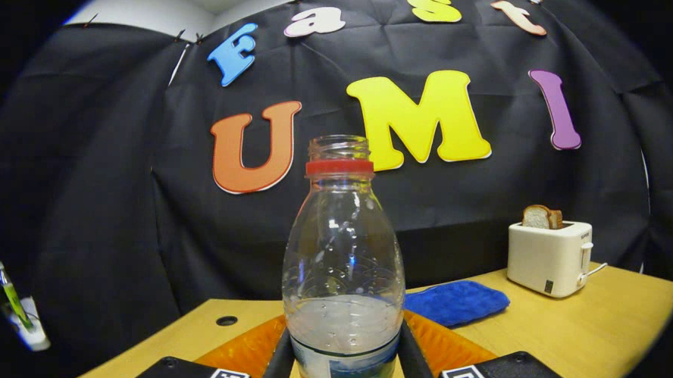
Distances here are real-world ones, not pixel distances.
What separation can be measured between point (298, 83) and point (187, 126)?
0.387 metres

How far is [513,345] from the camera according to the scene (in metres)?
0.208

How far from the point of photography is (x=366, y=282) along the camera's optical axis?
0.092 m

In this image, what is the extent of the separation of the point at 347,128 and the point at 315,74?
234 mm

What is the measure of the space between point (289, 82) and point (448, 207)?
59.4 centimetres

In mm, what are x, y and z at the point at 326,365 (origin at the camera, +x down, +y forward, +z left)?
(95, 85, 6)

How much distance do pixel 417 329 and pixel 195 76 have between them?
1.019m

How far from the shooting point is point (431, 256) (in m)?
0.517

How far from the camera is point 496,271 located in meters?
0.499

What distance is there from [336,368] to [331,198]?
0.308 feet

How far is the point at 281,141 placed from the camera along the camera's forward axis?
0.608m

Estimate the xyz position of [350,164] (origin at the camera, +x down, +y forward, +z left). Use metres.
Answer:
(-0.012, 0.103, -0.006)

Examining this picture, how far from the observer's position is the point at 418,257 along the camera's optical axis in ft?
1.704

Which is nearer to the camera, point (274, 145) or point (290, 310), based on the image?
point (290, 310)

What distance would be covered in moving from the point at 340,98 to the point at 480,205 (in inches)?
18.51

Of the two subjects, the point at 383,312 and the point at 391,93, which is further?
the point at 391,93

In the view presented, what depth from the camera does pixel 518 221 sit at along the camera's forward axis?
0.482 metres

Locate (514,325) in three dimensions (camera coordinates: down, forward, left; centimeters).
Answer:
(25.5, 25.9, -30.5)

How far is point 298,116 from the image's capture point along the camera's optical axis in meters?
0.617

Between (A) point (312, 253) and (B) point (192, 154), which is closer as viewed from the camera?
(A) point (312, 253)

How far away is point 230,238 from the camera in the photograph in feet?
1.896
